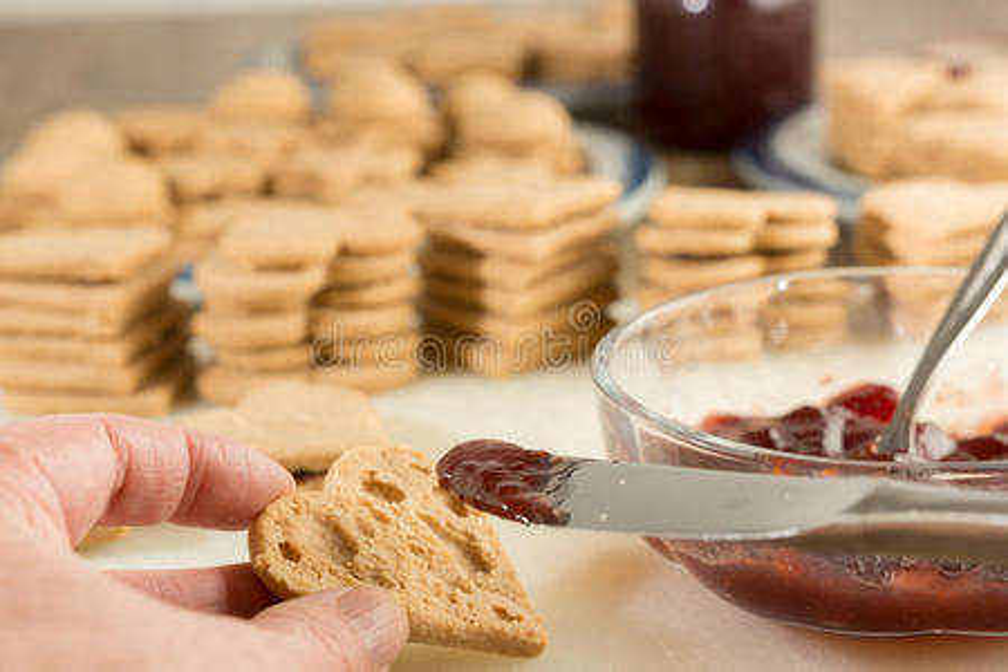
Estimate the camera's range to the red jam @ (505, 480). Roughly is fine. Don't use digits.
forty-four centimetres
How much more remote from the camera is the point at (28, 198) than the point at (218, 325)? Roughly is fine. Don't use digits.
fifteen centimetres
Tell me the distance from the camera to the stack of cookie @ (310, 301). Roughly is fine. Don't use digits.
sixty-two centimetres
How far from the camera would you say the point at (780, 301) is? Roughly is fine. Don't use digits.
fifty-five centimetres
